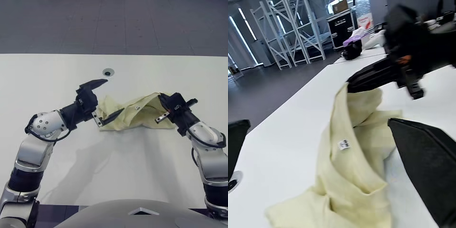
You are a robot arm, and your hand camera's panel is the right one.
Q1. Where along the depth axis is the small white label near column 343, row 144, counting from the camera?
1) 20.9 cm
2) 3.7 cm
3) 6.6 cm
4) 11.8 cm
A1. 1

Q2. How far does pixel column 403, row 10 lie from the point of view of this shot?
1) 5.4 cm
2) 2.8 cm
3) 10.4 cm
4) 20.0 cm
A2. 4

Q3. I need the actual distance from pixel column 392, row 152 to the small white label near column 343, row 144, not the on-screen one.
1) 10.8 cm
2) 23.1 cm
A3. 1

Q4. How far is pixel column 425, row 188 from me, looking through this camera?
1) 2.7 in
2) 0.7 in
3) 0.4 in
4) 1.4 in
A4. 1

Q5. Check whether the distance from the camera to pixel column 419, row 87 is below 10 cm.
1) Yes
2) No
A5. 2

